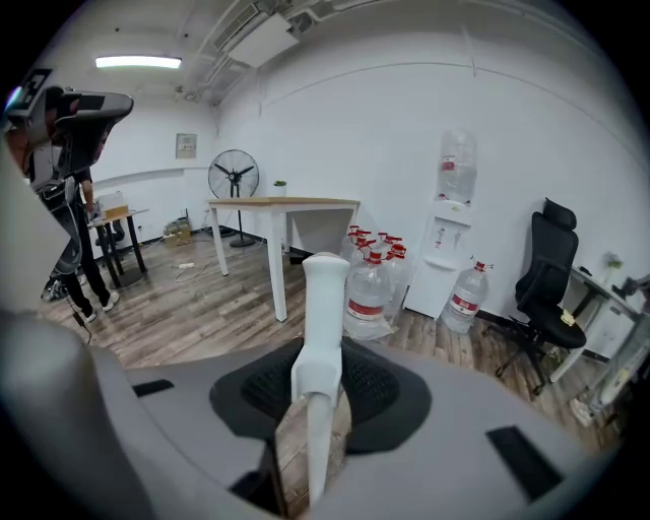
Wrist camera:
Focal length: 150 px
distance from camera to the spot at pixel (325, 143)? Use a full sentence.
The camera sees the spot at pixel (325, 143) at a depth of 1.390 meters.
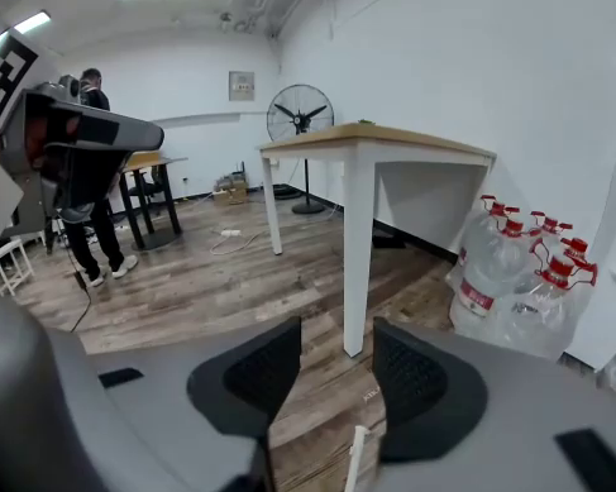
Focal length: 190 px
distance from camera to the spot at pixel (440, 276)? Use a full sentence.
The camera sees the spot at pixel (440, 276) at a depth of 1.029 meters.
